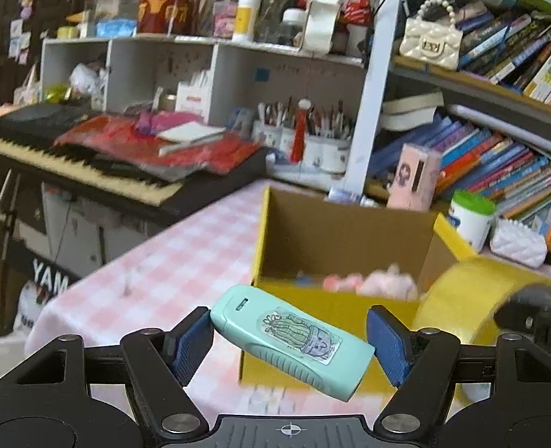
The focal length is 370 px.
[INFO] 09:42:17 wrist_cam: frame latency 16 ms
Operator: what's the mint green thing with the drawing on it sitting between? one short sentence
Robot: It's between the two black gripper fingers.
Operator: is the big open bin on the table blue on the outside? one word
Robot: Yellow
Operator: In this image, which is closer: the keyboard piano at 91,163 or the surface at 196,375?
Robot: The surface at 196,375
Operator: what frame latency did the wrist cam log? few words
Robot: 16 ms
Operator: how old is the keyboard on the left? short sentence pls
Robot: I can't tell its age from the photo.
